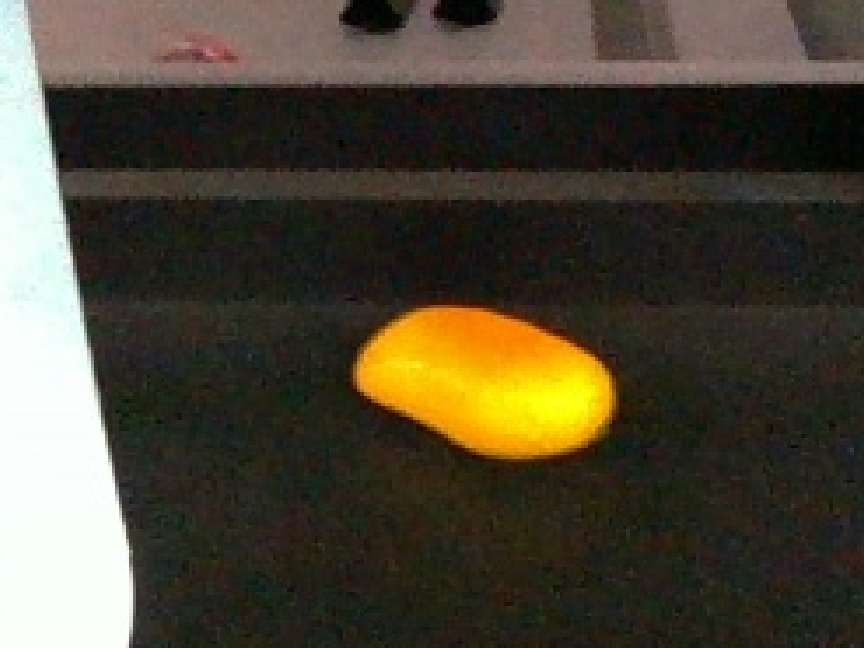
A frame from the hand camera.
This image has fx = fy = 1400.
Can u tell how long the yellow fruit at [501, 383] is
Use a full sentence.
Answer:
At full length, the yellow fruit at [501, 383] measures close to 110 mm.
